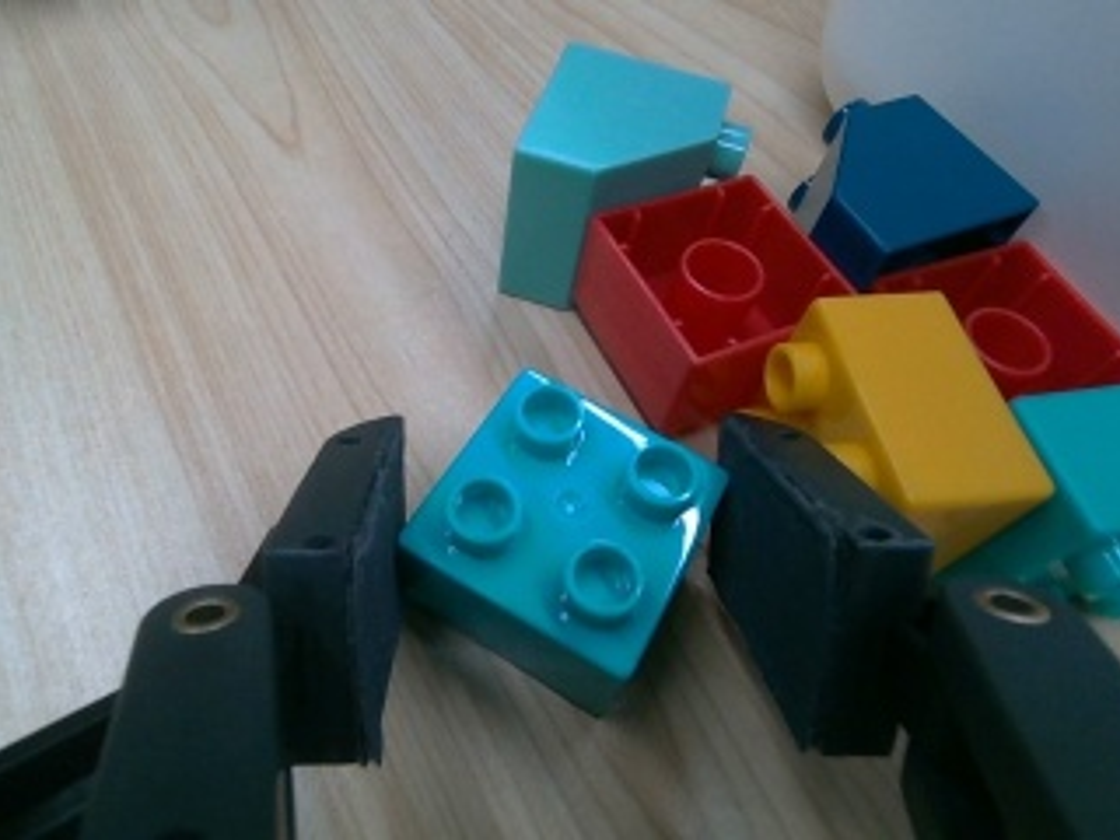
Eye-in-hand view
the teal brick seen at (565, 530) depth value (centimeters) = 8.2
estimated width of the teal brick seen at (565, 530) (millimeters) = 28
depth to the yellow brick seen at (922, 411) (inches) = 3.7
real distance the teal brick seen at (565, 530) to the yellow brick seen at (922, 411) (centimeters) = 4.9
